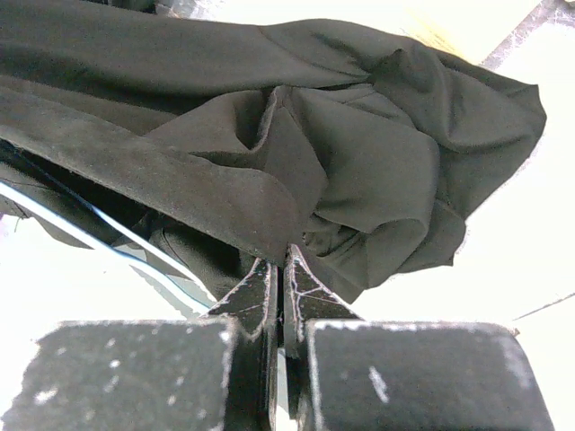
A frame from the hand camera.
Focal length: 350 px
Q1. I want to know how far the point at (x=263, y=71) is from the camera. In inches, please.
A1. Close to 11.8 inches.

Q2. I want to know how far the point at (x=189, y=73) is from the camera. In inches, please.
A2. Close to 11.4 inches.

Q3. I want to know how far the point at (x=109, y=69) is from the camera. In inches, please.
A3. Close to 10.8 inches.

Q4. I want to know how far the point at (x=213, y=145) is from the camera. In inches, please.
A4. Close to 8.7 inches.

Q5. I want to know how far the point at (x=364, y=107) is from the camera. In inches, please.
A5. Close to 12.6 inches.

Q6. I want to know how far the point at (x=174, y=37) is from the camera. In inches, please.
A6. Close to 11.6 inches.

